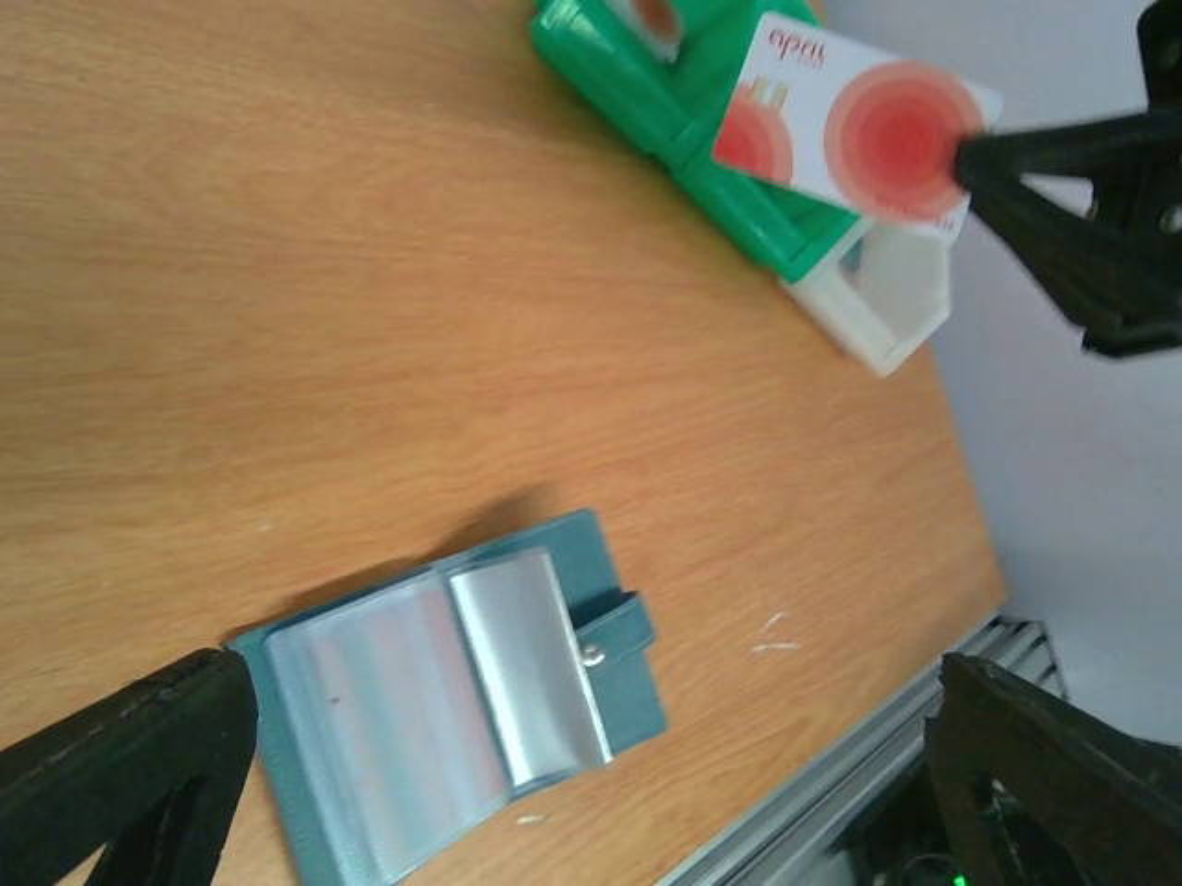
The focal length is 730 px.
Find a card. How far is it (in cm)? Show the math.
Pixel: (839, 120)
Endpoints: (738, 85), (953, 158)
Size in the image = √((953 − 738)² + (158 − 85)²) = 227 px
True size ≈ 7.4 cm
Distance from the camera = focal length × true size / size in the image = 730 × 7.4 / 227 = 23.8 cm
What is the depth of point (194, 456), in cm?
25.5
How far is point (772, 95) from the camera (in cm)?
23.4
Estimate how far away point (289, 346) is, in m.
0.29
